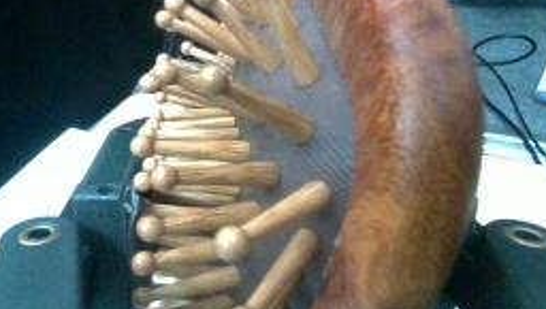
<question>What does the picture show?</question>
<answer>It shows a close-up of a hairbrush with a glossy reddish-brown rim and many light brown, ball-tipped pins, with dark gripper parts at the lower edges.</answer>
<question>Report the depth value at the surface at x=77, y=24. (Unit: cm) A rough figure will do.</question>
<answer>115 cm</answer>
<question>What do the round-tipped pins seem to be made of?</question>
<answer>They seem to be made of wood.</answer>
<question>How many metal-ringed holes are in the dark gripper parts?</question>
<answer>There are two metal-ringed holes.</answer>
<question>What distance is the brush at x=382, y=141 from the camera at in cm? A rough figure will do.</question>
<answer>6 cm</answer>
